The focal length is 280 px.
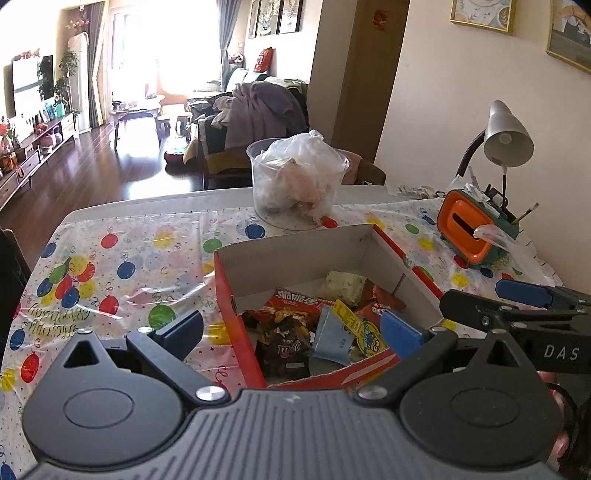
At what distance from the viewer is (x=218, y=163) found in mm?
2028

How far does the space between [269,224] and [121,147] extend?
3451 mm

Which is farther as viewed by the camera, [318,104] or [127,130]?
[127,130]

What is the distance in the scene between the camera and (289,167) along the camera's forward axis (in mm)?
506

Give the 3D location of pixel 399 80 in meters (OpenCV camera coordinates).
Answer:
(0.519, -0.803, 1.089)

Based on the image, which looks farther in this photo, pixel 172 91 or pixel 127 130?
pixel 172 91

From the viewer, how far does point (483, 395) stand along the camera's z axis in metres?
0.049

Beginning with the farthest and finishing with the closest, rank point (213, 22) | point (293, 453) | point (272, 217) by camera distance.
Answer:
point (213, 22) > point (272, 217) > point (293, 453)

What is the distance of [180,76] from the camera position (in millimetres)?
3642

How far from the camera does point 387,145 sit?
128.6cm

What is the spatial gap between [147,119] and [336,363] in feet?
13.297

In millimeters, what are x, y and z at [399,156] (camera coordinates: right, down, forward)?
(520, -439, 1224)

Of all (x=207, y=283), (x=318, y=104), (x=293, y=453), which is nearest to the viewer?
(x=293, y=453)

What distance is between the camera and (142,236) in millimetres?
534

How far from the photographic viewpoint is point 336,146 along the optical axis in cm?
239.7

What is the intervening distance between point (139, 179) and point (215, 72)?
8.927 ft

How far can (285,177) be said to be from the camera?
532 millimetres

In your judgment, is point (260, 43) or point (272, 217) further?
point (260, 43)

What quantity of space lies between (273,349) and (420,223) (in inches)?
23.03

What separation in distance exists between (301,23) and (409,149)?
178.1cm

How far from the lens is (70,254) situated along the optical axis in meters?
0.449

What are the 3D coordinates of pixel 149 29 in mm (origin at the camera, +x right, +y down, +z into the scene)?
(-2301, -3495, 2952)

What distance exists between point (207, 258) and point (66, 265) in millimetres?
313
